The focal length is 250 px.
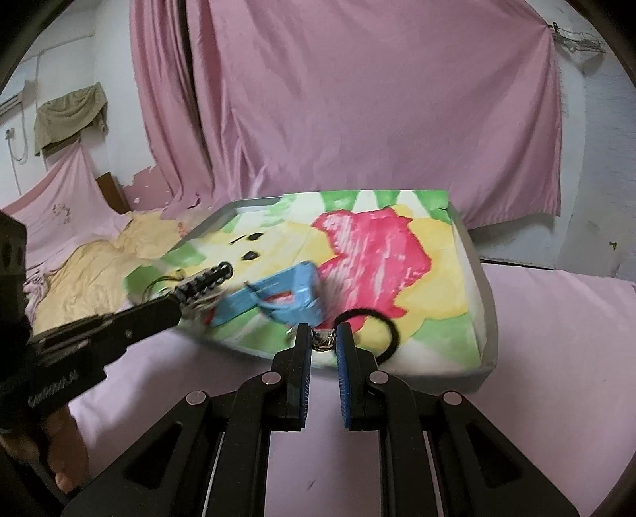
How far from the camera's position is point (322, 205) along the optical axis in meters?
0.339

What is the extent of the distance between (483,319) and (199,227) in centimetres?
37.1

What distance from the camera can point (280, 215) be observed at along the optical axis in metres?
0.360

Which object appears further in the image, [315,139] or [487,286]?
[315,139]

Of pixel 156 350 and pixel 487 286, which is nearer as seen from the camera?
pixel 487 286

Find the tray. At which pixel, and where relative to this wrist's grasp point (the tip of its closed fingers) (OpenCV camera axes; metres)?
(487,318), offset (0.120, 0.000, 0.015)

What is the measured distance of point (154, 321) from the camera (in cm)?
11.7

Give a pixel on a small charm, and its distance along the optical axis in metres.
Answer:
[323,340], 0.123 metres

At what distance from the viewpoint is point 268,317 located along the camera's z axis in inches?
8.21

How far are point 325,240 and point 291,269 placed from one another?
0.322ft

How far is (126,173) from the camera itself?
1.604m

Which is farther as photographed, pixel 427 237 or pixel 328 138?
pixel 328 138

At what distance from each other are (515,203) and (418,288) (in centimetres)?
91.5

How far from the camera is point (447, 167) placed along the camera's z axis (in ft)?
2.530

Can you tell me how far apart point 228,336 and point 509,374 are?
0.770 ft

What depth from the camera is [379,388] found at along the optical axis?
0.234 feet

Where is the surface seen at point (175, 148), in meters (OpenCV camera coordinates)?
(-0.936, -0.773, 1.249)

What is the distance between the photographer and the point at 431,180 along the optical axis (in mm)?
818

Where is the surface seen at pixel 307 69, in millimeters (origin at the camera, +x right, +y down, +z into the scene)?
(-46, -747, 697)
